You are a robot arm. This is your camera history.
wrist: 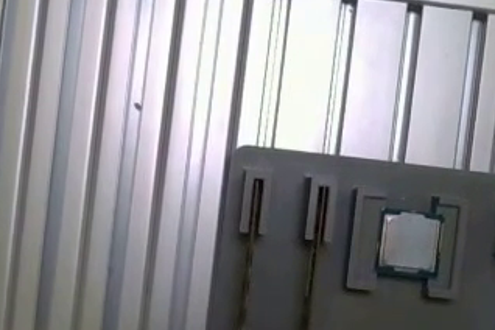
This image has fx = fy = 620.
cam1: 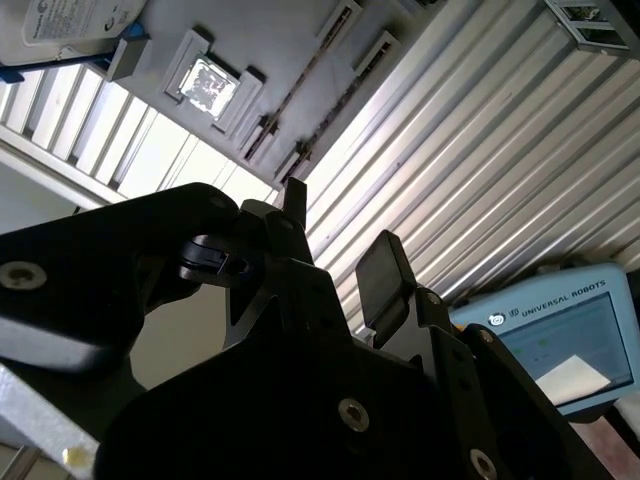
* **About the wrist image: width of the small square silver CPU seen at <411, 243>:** 3 centimeters
